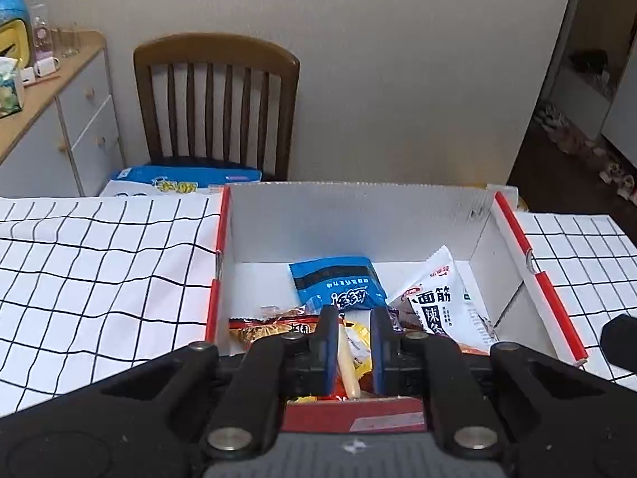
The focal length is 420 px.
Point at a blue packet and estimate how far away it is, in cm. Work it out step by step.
Pixel: (347, 282)
Edges: (295, 285), (379, 282)
Apparent span = sqrt((379 - 295)**2 + (285 - 282)**2) = 84 px
Real span ~ 8.4 cm
Distance from the camera = focal length * real span / apparent span = 420 * 8.4 / 84 = 42.0 cm
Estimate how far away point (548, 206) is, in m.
1.931
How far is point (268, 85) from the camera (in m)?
0.991
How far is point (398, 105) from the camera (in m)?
1.177
